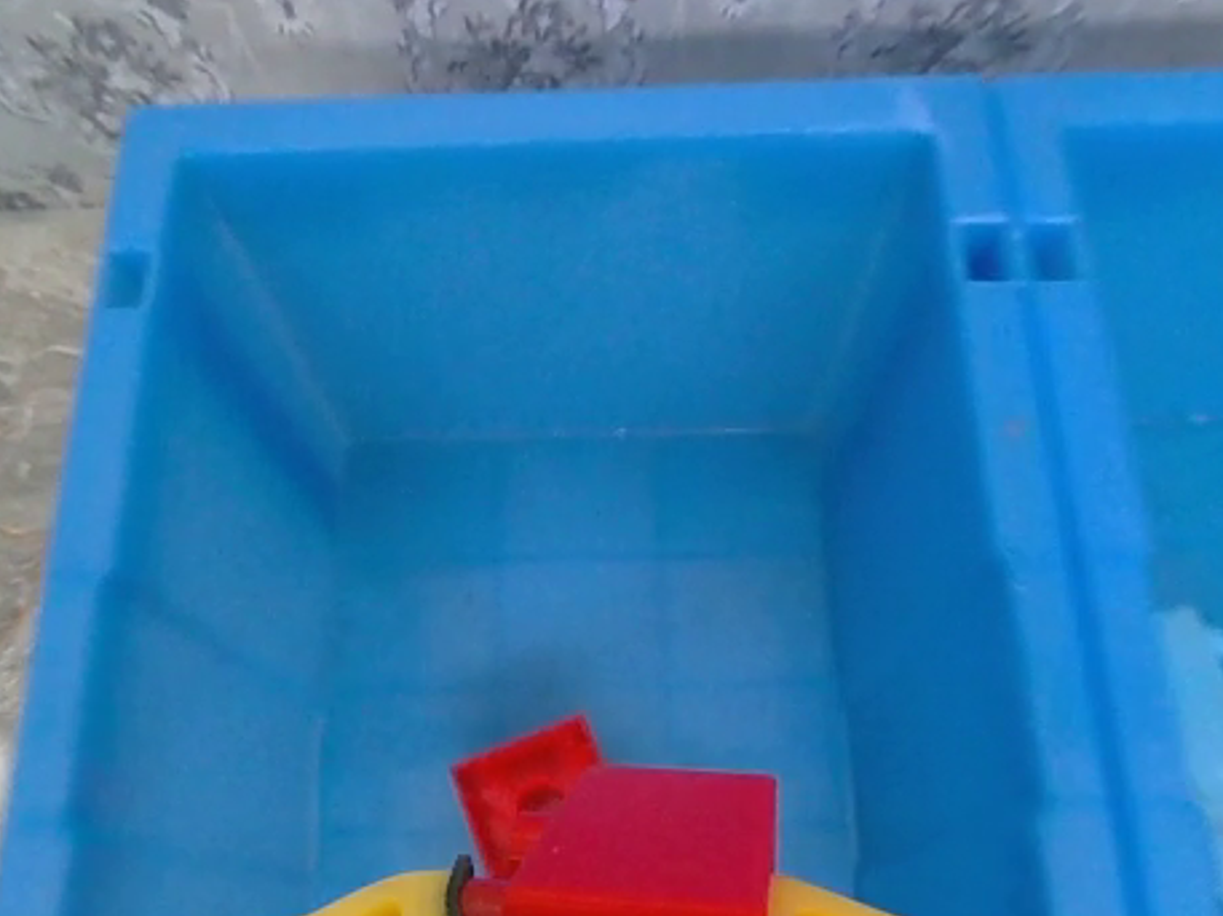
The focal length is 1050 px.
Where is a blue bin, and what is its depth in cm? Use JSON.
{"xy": [501, 416], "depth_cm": 26.5}
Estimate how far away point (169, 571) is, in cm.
17.5
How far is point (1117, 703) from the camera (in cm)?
14.3
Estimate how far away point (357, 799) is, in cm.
25.0
